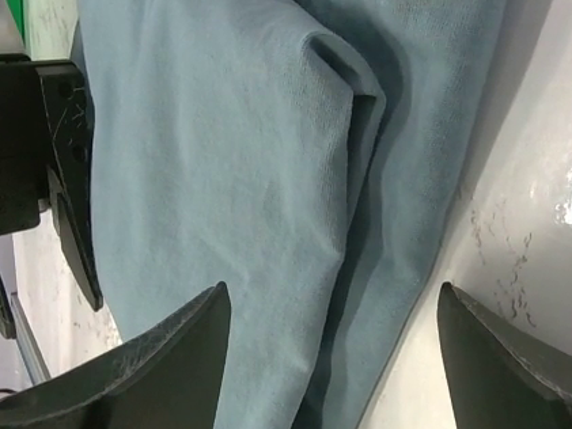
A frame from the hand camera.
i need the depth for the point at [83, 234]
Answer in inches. about 11.3in
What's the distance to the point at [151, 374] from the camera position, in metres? about 0.092m
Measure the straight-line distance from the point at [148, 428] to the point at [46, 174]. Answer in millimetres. about 257mm
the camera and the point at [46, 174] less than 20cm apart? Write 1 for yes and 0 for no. 0
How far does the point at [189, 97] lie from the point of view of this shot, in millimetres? about 188mm
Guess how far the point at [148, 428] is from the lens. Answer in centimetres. about 9.0cm
